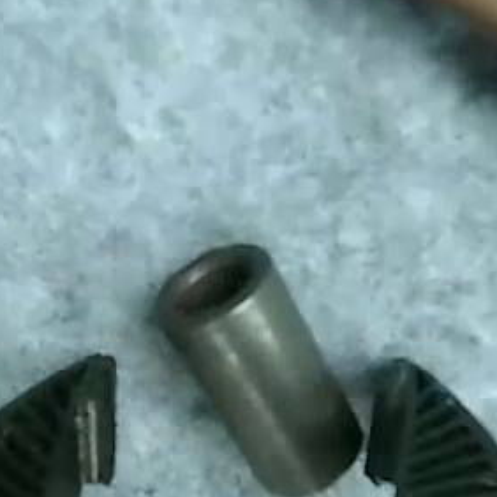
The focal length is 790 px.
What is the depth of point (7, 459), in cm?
10.0
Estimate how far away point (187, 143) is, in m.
0.105
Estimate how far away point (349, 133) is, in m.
0.103
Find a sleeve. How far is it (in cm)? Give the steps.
Location: (265, 369)
Edge pixels: (194, 259), (333, 481)
Apparent size = √((333 - 194)² + (481 - 259)²) = 262 px
True size ≈ 3.8 cm
Distance = focal length · true size / apparent size = 790 · 3.8 / 262 = 11.5 cm
